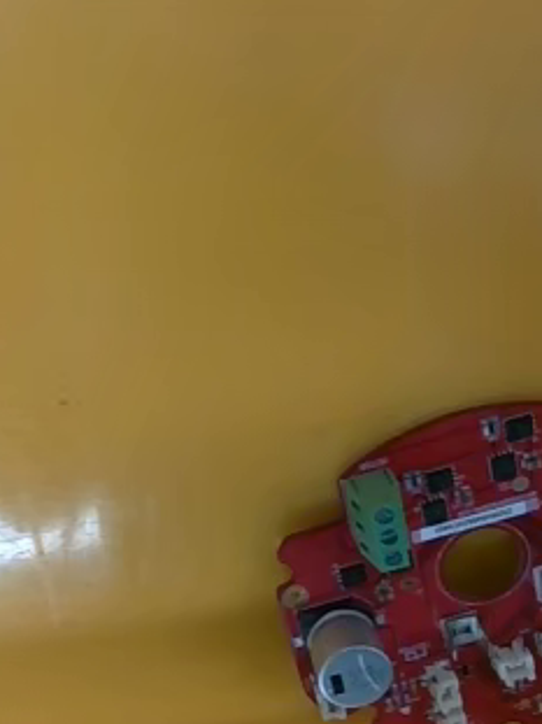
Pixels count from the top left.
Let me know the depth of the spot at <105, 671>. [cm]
21.0 centimeters
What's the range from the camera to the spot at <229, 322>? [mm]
175 millimeters
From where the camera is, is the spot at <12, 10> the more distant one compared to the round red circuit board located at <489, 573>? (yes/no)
No
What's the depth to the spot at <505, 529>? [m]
0.203 meters
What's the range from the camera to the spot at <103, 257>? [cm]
16.5 centimeters
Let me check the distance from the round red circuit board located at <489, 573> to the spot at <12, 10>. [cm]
15.0 centimeters
